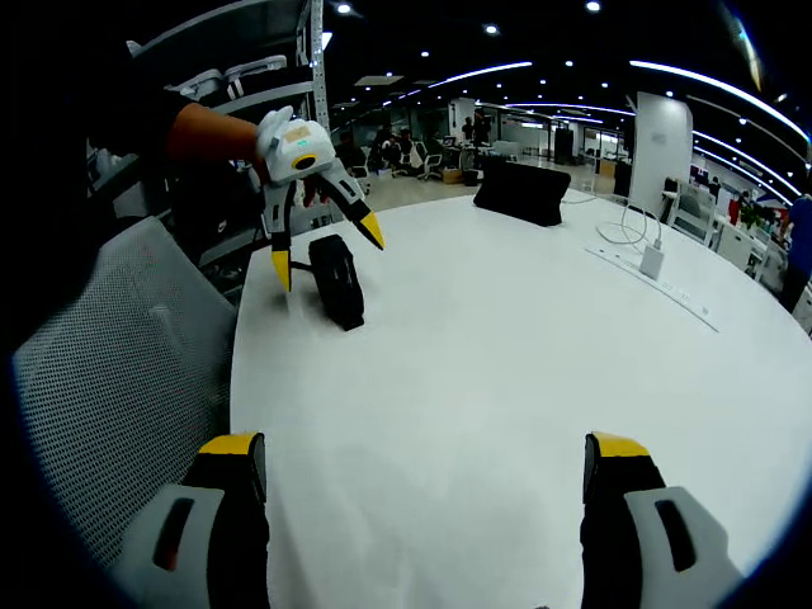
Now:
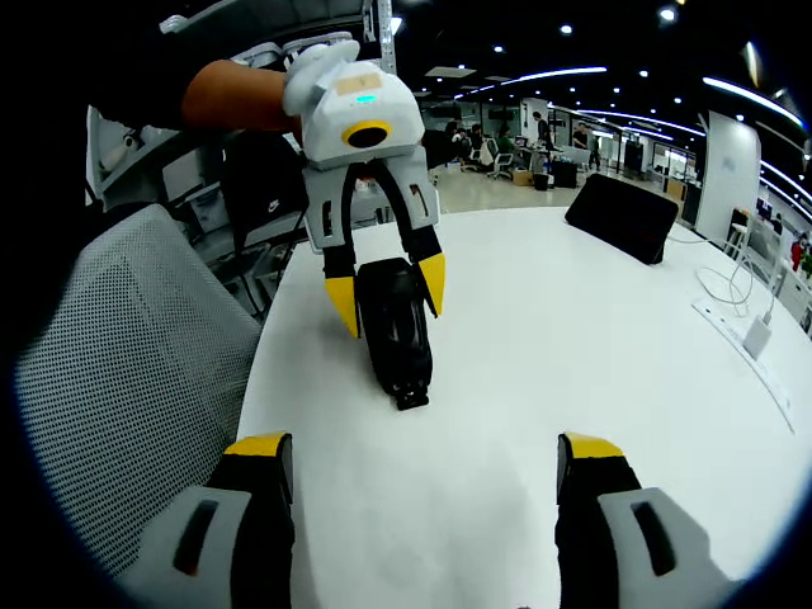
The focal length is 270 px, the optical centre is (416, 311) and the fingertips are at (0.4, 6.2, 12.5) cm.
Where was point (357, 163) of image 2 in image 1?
[300, 178]
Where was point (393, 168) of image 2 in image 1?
[325, 175]
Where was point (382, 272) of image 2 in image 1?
[325, 245]
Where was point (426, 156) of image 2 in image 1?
[344, 165]
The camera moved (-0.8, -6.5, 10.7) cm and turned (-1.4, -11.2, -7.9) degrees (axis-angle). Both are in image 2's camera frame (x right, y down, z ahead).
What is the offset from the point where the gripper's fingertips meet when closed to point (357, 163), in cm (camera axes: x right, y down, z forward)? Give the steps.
Same point in image 1: (300, 178)
Lens distortion: too large to triangulate
Depth ≈ 16.7 cm
Right of the camera ≈ -4.2 cm
Down from the camera ≈ -10.5 cm
From the fingertips = (right, down, depth) - fingertips = (-4.2, -10.5, 16.7) - (0.4, 6.2, 12.5) = (-4.6, -16.7, 4.2) cm
Is that point where the fingertips would close? no
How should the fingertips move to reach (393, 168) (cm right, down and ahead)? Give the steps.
Same point in image 1: (325, 175)
Lens distortion: too large to triangulate
Depth ≈ 16.7 cm
Right of the camera ≈ -1.5 cm
Down from the camera ≈ -9.9 cm
From the fingertips = (right, down, depth) - fingertips = (-1.5, -9.9, 16.7) - (0.4, 6.2, 12.5) = (-1.9, -16.1, 4.2) cm
Is that point where the fingertips would close? no
